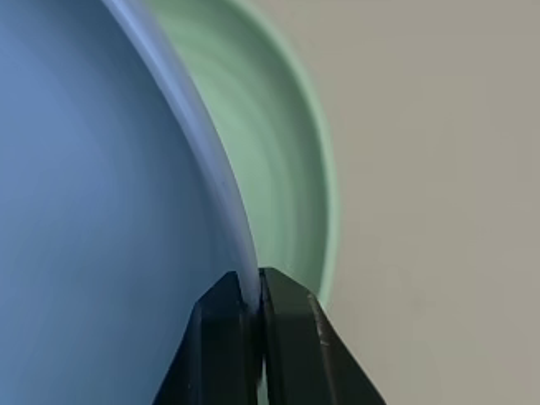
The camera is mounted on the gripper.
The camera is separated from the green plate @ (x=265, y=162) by 0.219m.
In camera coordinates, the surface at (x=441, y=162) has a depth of 0.210m.
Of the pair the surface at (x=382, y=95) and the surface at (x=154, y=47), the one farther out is the surface at (x=382, y=95).
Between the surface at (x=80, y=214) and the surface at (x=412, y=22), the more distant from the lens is the surface at (x=412, y=22).
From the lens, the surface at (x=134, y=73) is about 0.124m away.
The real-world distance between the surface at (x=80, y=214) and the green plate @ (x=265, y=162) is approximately 0.087m.
